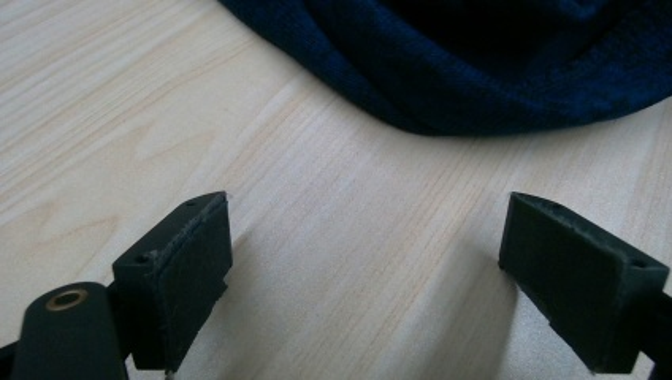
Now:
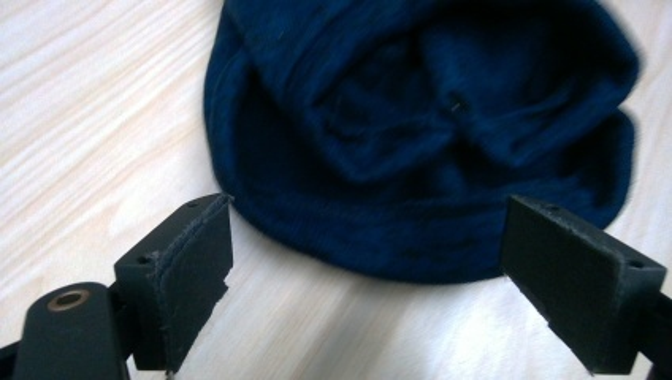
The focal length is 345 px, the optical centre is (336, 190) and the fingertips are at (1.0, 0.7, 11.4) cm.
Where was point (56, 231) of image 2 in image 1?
[73, 152]
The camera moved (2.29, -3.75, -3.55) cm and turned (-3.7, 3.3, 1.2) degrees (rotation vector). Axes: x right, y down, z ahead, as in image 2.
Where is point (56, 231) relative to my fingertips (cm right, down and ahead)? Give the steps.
Same point in image 1: (73, 152)
Lens distortion: small
Corrected for the turn = (73, 152) rotated by (3.7, -3.3, -1.2) degrees = (36, 133)
Disparity in y = 133 - 231 = -98 px
Pixels from centre = 133 - 190 = -57 px
Depth = (focal length * move down - pixels from centre * move ahead) / disparity = (345 * (-3.75) - (-57) * (-3.55)) / (-98) = (-1293.75 - 202.35) / (-98) = -1496.1 / (-98) = 15.3 cm
Right of the camera ~ -12.6 cm
Down from the camera ~ 1.9 cm
From the fingertips = (right, down, depth) - fingertips = (-12.6, 1.9, 15.3) - (1.0, 0.7, 11.4) = (-13.6, 1.2, 3.9) cm
If I closed now, would that point be between the fingertips? no
